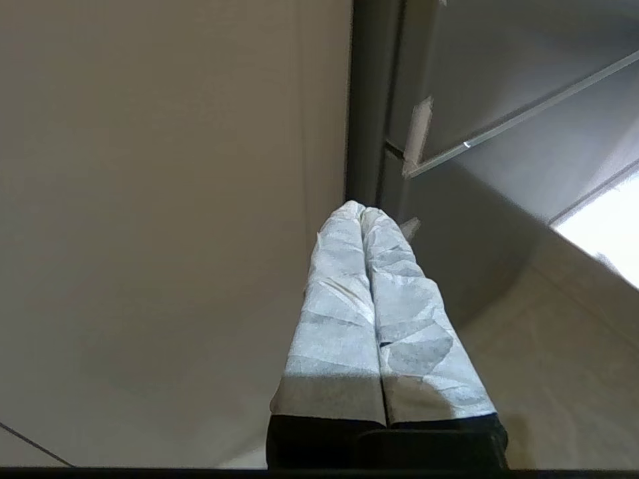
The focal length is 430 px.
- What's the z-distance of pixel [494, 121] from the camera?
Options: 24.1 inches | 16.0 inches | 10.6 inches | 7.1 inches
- 24.1 inches
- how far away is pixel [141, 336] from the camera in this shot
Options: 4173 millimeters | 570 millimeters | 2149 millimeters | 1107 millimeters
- 570 millimeters
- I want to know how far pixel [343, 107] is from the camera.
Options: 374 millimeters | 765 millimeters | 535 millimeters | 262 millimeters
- 535 millimeters
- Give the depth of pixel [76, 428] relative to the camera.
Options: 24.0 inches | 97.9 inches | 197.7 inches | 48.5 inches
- 24.0 inches
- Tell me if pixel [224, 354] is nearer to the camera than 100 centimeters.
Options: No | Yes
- Yes
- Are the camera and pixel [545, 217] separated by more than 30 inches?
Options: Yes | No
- Yes
